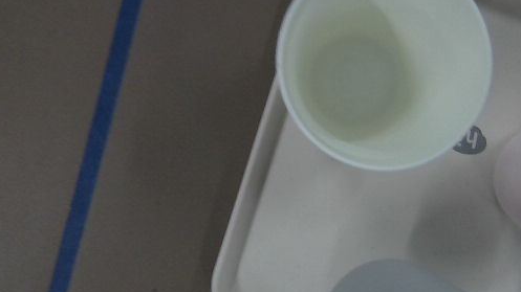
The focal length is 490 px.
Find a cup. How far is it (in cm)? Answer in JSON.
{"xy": [385, 47], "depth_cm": 25.6}
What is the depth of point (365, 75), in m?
0.26
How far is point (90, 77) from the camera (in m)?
0.26
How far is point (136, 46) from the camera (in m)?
0.26
